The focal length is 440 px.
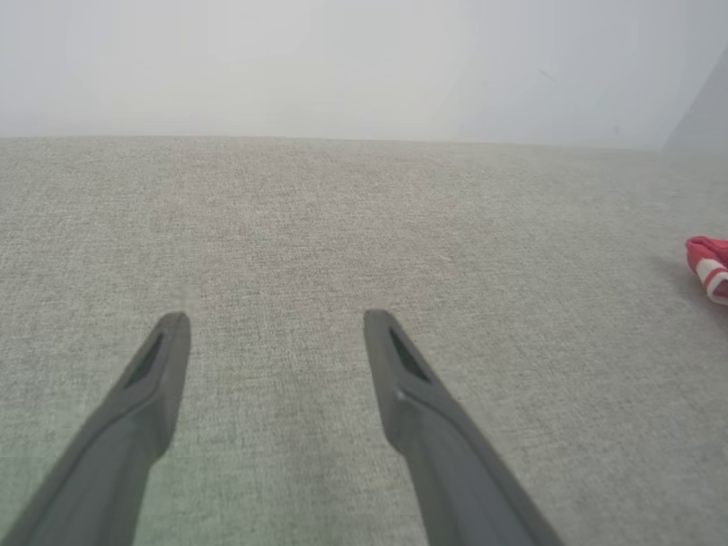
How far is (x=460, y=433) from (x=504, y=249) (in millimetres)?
178

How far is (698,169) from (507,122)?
249 millimetres

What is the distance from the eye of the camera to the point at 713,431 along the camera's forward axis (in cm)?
17.9

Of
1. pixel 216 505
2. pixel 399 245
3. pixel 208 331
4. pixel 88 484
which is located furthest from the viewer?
pixel 399 245

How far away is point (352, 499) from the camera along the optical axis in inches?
5.21

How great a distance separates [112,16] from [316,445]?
1.449 ft

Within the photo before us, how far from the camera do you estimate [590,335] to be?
202 mm

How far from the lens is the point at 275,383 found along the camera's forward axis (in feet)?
0.51

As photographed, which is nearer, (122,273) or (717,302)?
(122,273)

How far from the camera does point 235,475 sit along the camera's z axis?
12.9cm

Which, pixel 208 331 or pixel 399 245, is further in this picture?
pixel 399 245

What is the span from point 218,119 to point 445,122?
0.28 m

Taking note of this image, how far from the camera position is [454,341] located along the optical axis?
7.24 inches

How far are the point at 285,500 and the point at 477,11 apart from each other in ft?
1.72

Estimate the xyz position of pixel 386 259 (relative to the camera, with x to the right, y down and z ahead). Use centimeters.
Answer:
(1.0, -0.7, 21.6)

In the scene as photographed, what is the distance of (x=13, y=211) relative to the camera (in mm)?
201

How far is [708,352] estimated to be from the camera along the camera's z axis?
0.21 meters

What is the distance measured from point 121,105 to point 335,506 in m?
0.46

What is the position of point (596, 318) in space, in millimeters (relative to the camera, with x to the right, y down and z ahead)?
(99, 19, 211)

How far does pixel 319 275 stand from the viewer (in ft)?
0.66

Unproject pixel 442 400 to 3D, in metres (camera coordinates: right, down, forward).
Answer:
(0.013, 0.021, 0.080)

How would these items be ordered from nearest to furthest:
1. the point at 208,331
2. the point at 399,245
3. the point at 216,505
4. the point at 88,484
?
the point at 88,484, the point at 216,505, the point at 208,331, the point at 399,245

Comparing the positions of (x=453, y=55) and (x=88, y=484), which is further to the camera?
(x=453, y=55)
